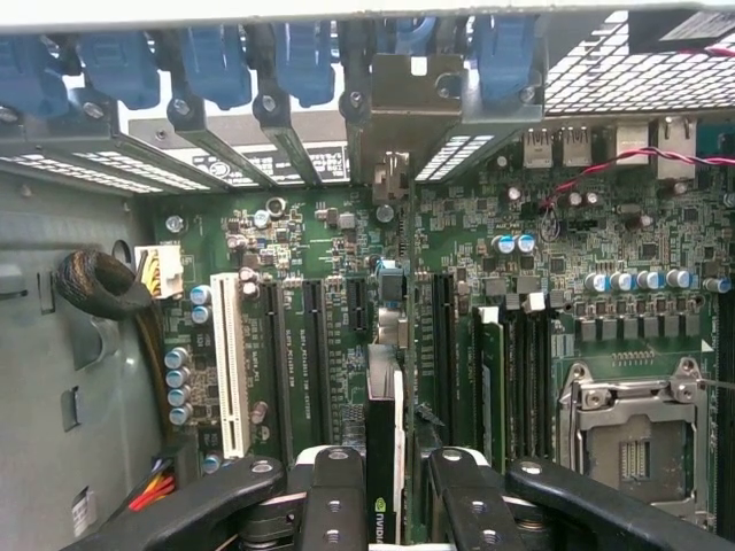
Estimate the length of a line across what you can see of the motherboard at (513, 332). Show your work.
Actual size ≈ 27.4 cm
Opposite edges: (166, 346), (721, 325)
Size in the image = √((721 - 166)² + (346 - 325)²) = 555 px
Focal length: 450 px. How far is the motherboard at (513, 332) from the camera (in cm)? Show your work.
Depth = focal length · actual size / size in the image = 450 · 27.4 / 555 = 22.2 cm
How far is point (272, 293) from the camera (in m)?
0.21
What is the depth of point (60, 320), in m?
0.16
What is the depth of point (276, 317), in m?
0.21
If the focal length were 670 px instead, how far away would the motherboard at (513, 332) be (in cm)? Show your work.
Depth = focal length · actual size / size in the image = 670 · 27.4 / 555 = 33.1 cm
